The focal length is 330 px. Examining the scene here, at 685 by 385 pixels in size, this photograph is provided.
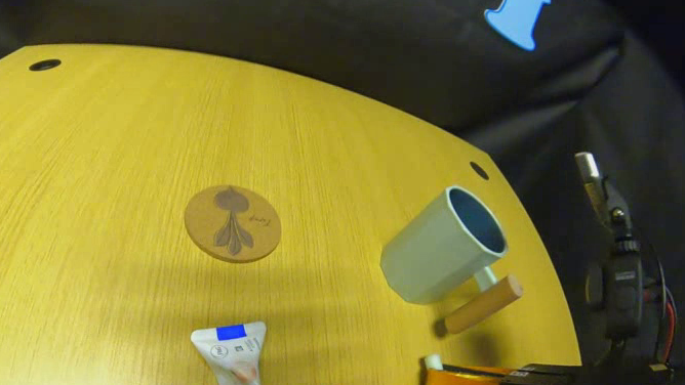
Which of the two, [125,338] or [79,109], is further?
[79,109]

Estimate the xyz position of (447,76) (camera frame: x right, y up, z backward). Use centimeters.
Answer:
(22.0, 26.5, -59.2)

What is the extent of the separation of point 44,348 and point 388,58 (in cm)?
63.4

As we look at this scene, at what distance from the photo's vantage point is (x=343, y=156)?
364 mm

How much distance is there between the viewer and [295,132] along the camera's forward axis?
0.355 metres

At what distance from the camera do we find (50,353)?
100mm

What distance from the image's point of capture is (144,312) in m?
0.148

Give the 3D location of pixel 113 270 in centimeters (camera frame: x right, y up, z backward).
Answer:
(-13.5, -4.8, -15.4)

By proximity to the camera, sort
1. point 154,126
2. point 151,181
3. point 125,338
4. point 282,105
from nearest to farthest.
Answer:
1. point 125,338
2. point 151,181
3. point 154,126
4. point 282,105

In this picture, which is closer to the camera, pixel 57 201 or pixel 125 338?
pixel 125 338

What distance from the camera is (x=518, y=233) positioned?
1.662 ft

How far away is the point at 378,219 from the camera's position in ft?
1.029

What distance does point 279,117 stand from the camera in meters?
0.367

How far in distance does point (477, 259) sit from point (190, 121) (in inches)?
11.16

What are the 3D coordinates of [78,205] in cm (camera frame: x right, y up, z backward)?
(-17.7, 0.0, -17.2)

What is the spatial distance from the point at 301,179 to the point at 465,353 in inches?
9.29

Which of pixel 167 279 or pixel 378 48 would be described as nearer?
pixel 167 279

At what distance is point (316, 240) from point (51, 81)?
0.370 meters

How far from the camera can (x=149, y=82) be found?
1.055ft

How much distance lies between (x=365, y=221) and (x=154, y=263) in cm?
18.9

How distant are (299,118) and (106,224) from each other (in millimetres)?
266

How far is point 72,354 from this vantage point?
0.353 ft

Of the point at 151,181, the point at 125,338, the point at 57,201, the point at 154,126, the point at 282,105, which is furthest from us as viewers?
the point at 282,105
